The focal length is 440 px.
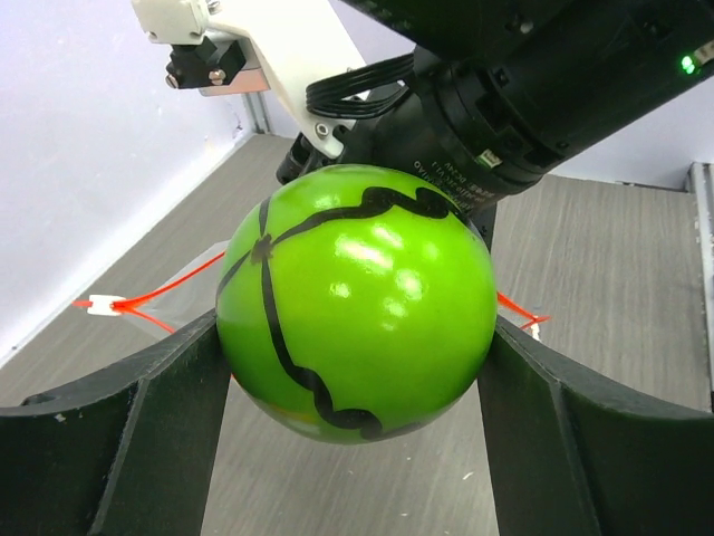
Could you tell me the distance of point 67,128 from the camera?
0.545m

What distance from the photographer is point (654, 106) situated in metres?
0.118

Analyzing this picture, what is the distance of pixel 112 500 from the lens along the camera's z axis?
0.242ft

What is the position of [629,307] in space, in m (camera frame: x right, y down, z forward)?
(0.287, 0.040, 0.457)

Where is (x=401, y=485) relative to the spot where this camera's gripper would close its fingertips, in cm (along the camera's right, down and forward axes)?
(3.9, 16.3, 21.4)

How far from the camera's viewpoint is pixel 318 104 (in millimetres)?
160

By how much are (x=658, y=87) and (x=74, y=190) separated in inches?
25.28

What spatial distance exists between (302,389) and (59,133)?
0.594 metres

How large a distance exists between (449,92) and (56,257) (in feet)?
1.964

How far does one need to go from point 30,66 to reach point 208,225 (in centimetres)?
27.1

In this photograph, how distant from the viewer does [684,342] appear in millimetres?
421

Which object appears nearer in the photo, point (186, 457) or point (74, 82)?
point (186, 457)

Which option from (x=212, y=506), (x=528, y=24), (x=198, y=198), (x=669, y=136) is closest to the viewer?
(x=528, y=24)

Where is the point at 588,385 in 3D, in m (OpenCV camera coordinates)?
(0.044, 0.022, 0.083)

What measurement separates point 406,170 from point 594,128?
6.1 centimetres

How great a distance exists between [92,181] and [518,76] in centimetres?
62.0

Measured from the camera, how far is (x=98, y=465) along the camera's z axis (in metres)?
0.070

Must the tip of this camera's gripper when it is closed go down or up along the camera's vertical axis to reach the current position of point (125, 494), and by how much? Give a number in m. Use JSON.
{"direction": "down", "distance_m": 0.023}

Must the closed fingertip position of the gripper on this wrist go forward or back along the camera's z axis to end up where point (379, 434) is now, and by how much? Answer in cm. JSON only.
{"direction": "back", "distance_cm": 3.7}

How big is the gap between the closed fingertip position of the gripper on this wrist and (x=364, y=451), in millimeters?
278

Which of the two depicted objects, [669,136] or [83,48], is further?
[669,136]

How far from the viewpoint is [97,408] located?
6.9cm

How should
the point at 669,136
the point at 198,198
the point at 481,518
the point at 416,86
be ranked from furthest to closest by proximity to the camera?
the point at 198,198 → the point at 669,136 → the point at 481,518 → the point at 416,86

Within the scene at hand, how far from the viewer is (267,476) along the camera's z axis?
382mm

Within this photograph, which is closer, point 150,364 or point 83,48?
point 150,364

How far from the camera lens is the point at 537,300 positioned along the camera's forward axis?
0.479 meters

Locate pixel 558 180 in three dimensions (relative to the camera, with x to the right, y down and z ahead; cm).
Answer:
(28.6, -12.8, 61.9)
